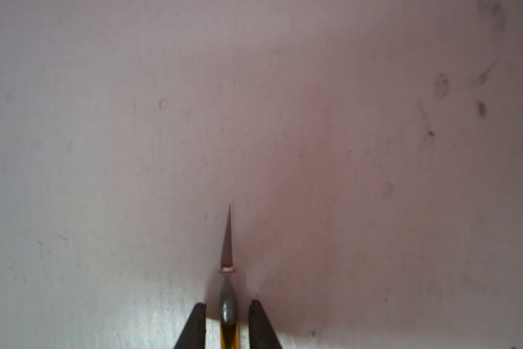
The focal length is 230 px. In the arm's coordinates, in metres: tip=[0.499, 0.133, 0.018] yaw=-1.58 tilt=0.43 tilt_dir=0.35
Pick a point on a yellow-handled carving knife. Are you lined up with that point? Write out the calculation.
Yellow-handled carving knife: pixel (229, 341)
Spot straight below the gripper: (230, 314)
Error right in the image ≈ 0.000 m
Error up in the image ≈ -0.009 m
Image right, in the arm's axes = (cos(yaw), sin(yaw)) = (cos(-1.58), sin(-1.58)) = (-0.009, -1.000)
Image up, in the arm's axes = (-sin(yaw), cos(yaw)) = (1.000, -0.009)
Move = error right * image right + error up * image up = 0.000 * (-0.009, -1.000) + (-0.009) * (1.000, -0.009) = (-0.009, 0.000) m
Goal = tip + move = (0.499, 0.133) + (-0.009, 0.000) = (0.490, 0.133) m
Length of the move = sqrt((-0.009)^2 + 0.000^2) = 0.009 m
Lined up (within 0.02 m)? 0.009 < 0.02, so yes
